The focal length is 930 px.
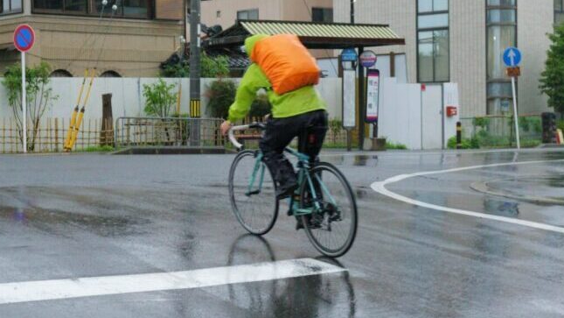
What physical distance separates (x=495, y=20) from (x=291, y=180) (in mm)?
37146

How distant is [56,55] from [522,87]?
22030mm

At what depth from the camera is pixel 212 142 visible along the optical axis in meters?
28.0

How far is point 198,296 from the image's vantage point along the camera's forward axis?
5564 millimetres

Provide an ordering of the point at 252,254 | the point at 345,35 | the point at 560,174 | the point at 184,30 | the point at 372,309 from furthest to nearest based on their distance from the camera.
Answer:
the point at 184,30 → the point at 345,35 → the point at 560,174 → the point at 252,254 → the point at 372,309

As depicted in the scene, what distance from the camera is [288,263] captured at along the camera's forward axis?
6.72m

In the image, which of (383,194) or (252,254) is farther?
(383,194)

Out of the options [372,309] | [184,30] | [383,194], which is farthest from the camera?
[184,30]

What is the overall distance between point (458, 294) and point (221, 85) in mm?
24427

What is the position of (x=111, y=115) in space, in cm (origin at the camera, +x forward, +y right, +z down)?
(2750, -507, -130)

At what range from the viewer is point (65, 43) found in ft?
111

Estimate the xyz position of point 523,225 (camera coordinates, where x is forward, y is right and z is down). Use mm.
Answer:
(8829, 2299, 633)

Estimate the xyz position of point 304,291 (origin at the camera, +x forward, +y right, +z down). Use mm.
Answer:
(5791, 142, 826)

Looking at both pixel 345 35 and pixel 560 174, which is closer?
pixel 560 174

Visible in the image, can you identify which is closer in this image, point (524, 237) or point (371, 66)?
point (524, 237)

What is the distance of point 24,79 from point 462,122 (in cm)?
2056

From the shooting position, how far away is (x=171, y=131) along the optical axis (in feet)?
89.9

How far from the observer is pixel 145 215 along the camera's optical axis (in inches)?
347

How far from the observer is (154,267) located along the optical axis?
6.36 metres

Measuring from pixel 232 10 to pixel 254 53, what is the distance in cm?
4585

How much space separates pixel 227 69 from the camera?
3389 centimetres

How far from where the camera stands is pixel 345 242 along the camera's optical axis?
273 inches

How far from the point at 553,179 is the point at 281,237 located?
7666mm
